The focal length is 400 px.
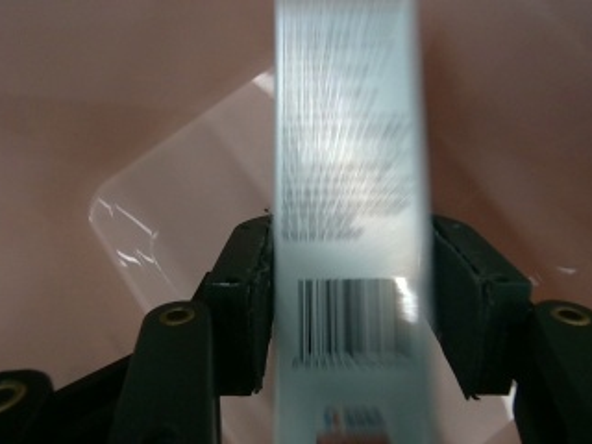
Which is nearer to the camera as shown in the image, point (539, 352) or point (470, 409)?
point (539, 352)

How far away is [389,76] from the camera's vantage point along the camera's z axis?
0.086m

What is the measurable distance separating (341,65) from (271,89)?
127 mm

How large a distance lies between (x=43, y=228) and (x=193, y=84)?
90 millimetres

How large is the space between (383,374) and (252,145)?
14.9cm

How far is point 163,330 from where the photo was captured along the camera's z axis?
0.213 ft

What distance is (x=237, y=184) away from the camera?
0.660 ft

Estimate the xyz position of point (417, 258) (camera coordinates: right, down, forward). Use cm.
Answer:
(2.5, 0.7, 8.2)

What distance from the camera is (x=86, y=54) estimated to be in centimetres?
14.5

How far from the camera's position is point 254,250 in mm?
83

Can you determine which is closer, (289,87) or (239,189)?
(289,87)

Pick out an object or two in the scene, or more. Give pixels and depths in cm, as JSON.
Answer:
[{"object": "pale packet", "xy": [350, 185], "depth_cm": 8.4}]

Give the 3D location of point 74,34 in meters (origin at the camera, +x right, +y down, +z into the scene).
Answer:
(-0.073, -0.063, 0.137)

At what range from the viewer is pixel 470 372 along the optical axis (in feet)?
0.241

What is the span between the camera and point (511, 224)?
176mm

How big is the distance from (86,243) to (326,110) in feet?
0.503

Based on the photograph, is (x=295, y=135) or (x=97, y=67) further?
(x=97, y=67)

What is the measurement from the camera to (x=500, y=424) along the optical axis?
0.571ft
